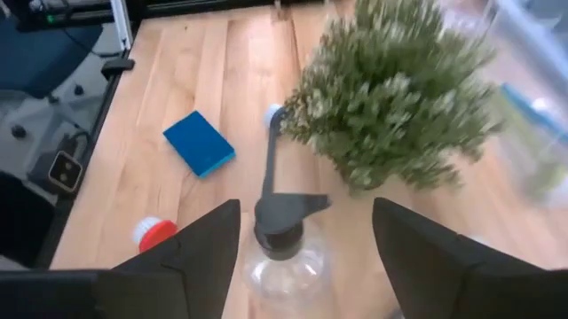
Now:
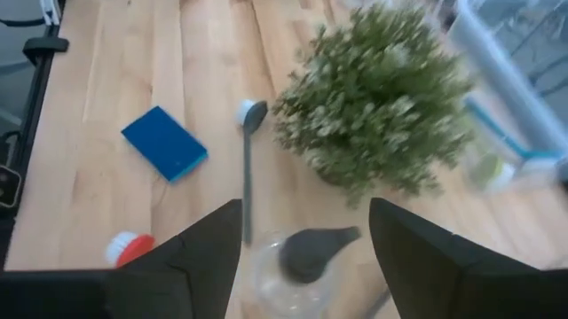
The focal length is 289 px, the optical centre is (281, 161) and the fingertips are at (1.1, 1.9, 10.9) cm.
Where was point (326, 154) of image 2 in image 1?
[324, 138]
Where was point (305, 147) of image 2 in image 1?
[310, 136]
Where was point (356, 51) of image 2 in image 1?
[356, 36]
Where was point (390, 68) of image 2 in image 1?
[385, 47]
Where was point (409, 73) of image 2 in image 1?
[409, 51]
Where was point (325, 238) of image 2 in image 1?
[292, 204]
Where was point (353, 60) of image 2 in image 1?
[353, 43]
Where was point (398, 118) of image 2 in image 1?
[398, 99]
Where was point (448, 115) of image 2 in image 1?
[449, 92]
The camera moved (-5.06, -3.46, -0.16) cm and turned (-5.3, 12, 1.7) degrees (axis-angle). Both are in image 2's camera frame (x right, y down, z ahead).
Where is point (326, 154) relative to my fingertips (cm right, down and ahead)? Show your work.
In image 1: (324, 138)
Lens distortion: small
Corrected for the turn = (324, 138) rotated by (5.3, -12, -1.7) degrees = (262, 111)
Disparity in x = 262 - 326 = -64 px
Pixels from centre = 262 - 281 = -19 px
Depth = (focal length * move right - pixels from centre * move ahead) / disparity = (289 * (-5.06) - (-19) * (-0.16)) / (-64) = (-1462.34 - 3.04) / (-64) = -1465.38 / (-64) = 22.9 cm
Right of the camera = (x - centre x) * depth / focal length = (326 - 281) * 22.9 / 289 = 3.6 cm
Down from the camera = (y - centre y) * depth / focal length = (154 - 161) * 22.9 / 289 = -0.6 cm
From the fingertips = (right, down, depth) - fingertips = (3.6, -0.6, 22.9) - (1.1, 1.9, 10.9) = (2.5, -2.5, 12.0) cm
If I closed now, would that point be between the fingertips? no
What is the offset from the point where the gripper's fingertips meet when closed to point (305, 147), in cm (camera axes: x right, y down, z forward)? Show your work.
In image 1: (310, 136)
Lens distortion: small
Corrected for the turn = (310, 136) rotated by (5.3, -12, -1.7) degrees = (248, 109)
Disparity in x = 248 - 305 = -57 px
Pixels from centre = 248 - 281 = -33 px
Depth = (focal length * move right - pixels from centre * move ahead) / disparity = (289 * (-5.06) - (-33) * (-0.16)) / (-57) = (-1462.34 - 5.28) / (-57) = -1467.62 / (-57) = 25.7 cm
Right of the camera = (x - centre x) * depth / focal length = (305 - 281) * 25.7 / 289 = 2.1 cm
Down from the camera = (y - centre y) * depth / focal length = (147 - 161) * 25.7 / 289 = -1.2 cm
From the fingertips = (right, down, depth) - fingertips = (2.1, -1.2, 25.7) - (1.1, 1.9, 10.9) = (1.0, -3.1, 14.8) cm
If I closed now, would that point be between the fingertips? no
